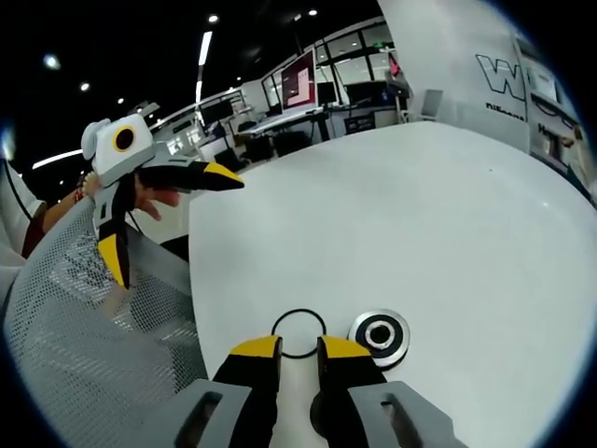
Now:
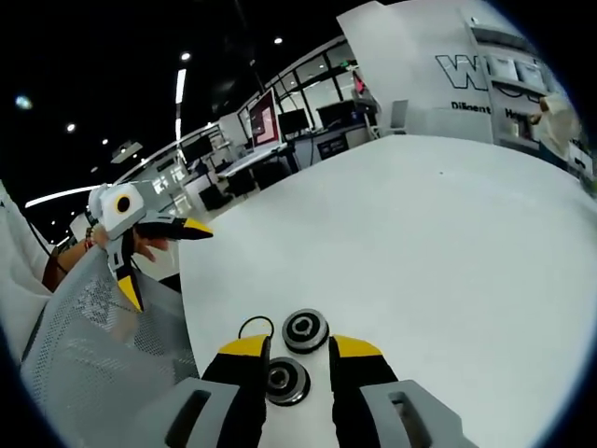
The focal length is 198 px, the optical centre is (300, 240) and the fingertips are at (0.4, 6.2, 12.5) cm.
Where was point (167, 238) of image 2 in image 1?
[179, 189]
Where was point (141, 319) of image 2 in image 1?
[134, 295]
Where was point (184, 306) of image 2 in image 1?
[191, 280]
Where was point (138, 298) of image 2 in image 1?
[122, 265]
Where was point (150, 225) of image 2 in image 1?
[158, 169]
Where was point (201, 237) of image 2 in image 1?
[224, 188]
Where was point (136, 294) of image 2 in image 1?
[120, 260]
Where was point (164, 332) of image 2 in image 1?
[163, 312]
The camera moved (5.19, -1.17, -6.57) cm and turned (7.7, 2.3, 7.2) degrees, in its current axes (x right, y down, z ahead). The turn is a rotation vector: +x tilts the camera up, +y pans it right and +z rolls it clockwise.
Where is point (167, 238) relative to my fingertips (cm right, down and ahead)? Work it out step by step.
Match in image 1: (179, 189)
Lens distortion: too large to triangulate
Estimated depth: about 26.5 cm
Right of the camera: about -21.2 cm
Down from the camera: about -0.3 cm
Offset = (right, down, depth) - fingertips = (-21.2, -0.3, 26.5) - (0.4, 6.2, 12.5) = (-21.6, -6.5, 14.0) cm
Between the fingers? no
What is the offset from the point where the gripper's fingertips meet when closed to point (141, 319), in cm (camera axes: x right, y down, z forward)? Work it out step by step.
Match in image 1: (134, 295)
Lens distortion: too large to triangulate
Estimated depth: about 19.1 cm
Right of the camera: about -22.0 cm
Down from the camera: about 10.9 cm
Offset = (right, down, depth) - fingertips = (-22.0, 10.9, 19.1) - (0.4, 6.2, 12.5) = (-22.4, 4.7, 6.6) cm
Between the fingers? no
